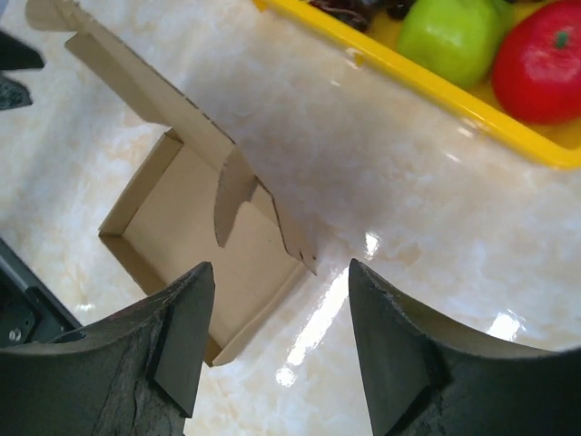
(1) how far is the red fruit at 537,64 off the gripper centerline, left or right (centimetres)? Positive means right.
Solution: +16
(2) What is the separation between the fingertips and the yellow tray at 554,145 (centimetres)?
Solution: 19
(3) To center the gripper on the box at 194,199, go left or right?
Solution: left
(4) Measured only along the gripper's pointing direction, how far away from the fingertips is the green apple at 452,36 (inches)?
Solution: 7
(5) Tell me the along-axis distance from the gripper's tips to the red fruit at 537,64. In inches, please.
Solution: 5
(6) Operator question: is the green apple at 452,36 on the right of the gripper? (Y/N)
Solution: Y
